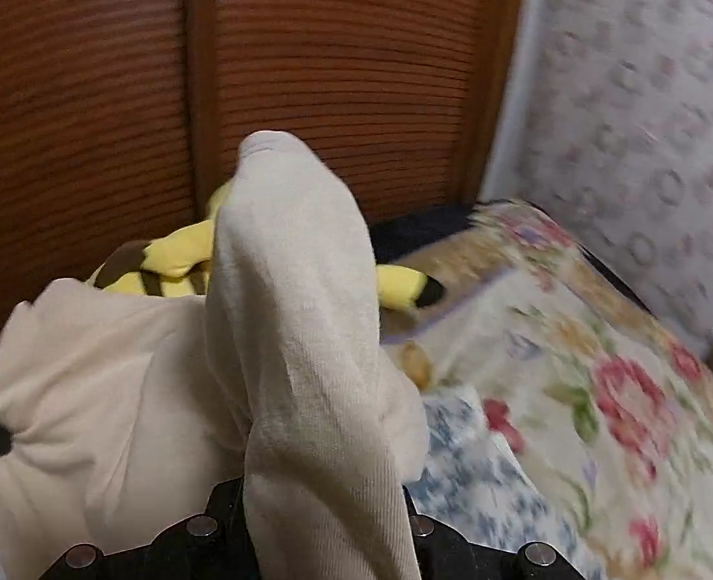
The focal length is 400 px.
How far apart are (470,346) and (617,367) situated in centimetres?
39.9

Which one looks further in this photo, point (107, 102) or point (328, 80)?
point (328, 80)

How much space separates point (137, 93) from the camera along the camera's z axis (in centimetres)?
56.5

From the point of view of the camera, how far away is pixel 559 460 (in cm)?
55.9

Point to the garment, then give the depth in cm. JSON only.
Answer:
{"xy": [305, 359], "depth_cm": 8.5}

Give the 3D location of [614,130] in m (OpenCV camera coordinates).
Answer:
(1.071, -0.687, 1.324)

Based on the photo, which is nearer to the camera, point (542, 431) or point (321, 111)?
point (542, 431)

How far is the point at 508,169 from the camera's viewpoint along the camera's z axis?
1.82 metres

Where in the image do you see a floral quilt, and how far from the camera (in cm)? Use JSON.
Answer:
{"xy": [624, 397], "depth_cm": 70.5}

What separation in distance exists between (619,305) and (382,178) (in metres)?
0.73

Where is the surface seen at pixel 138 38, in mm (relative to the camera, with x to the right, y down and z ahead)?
(-339, -437, 507)

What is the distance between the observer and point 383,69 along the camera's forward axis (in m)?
0.80

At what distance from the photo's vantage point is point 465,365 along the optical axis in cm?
68.8

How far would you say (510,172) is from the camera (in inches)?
71.47

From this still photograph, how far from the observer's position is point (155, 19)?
50.4 cm

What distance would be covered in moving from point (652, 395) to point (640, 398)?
5.4 cm

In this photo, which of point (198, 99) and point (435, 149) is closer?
point (198, 99)

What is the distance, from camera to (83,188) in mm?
594

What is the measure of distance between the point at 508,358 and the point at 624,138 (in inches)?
49.21
